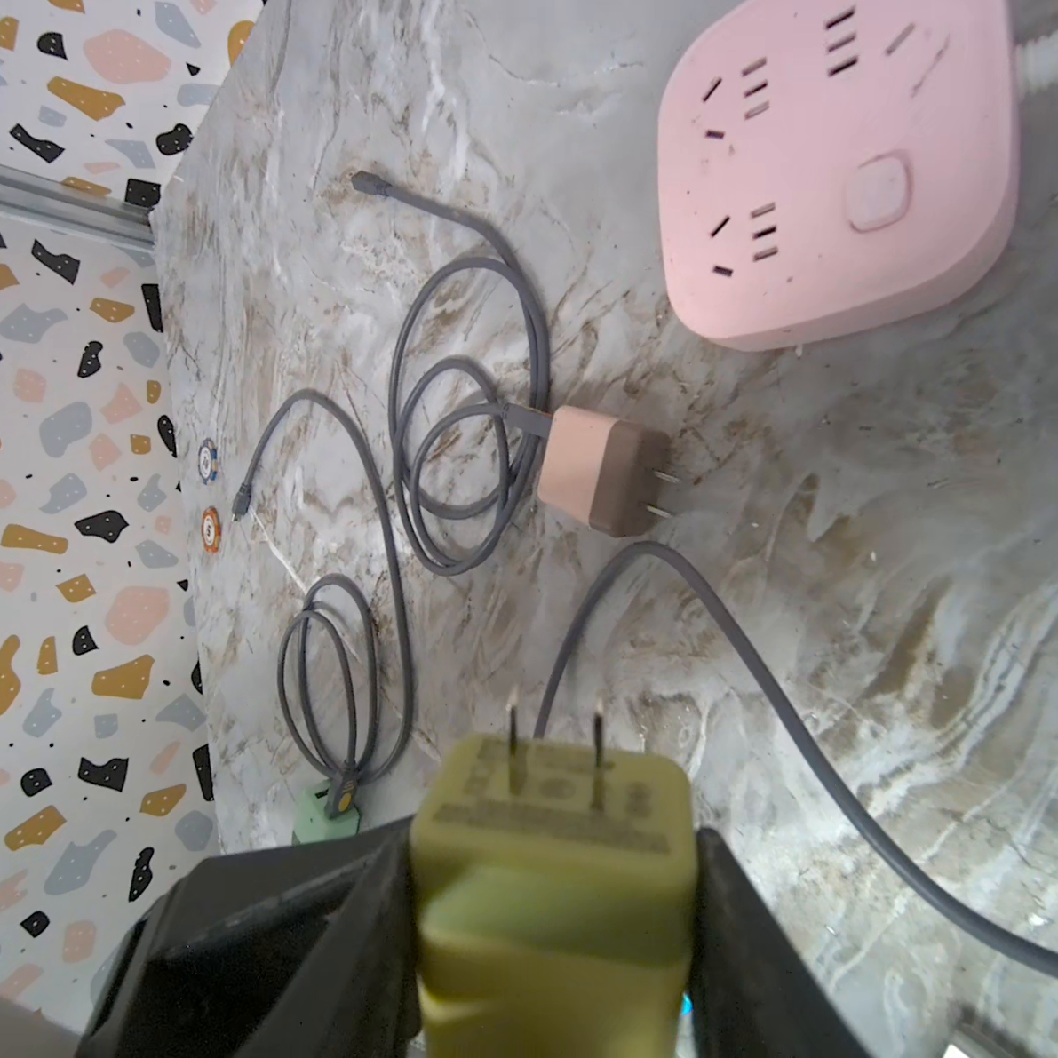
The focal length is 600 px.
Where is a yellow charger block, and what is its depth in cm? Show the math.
Location: (551, 848)
Edges: (414, 897), (694, 897)
Size in the image = 694 - 414 = 280 px
Actual size ≈ 3.6 cm
Depth = focal length × actual size / size in the image = 600 × 3.6 / 280 = 7.7 cm
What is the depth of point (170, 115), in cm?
58.3
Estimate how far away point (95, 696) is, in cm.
59.7
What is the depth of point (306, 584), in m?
0.45
